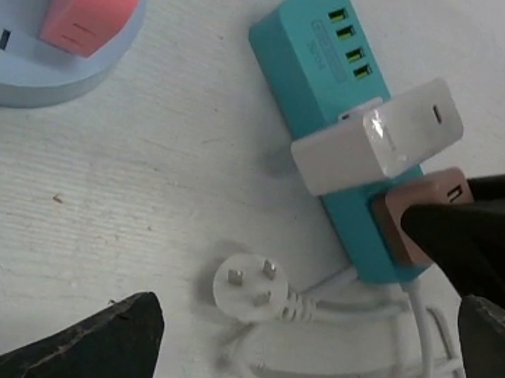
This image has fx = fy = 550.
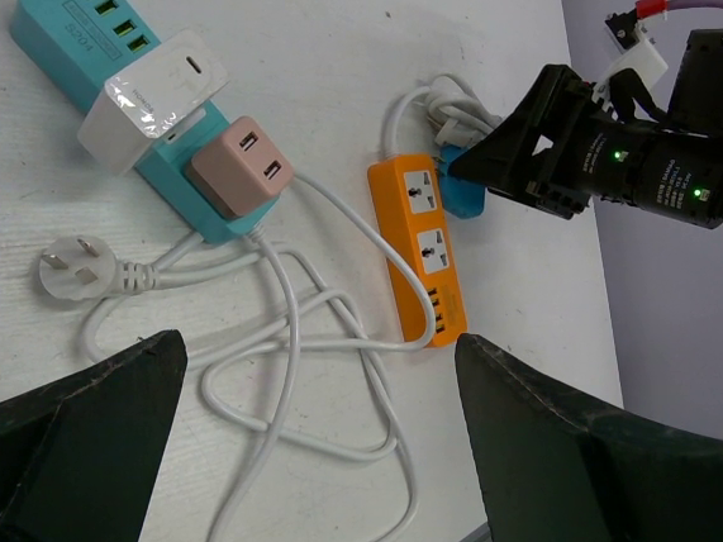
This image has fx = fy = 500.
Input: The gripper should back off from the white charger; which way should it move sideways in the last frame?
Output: right
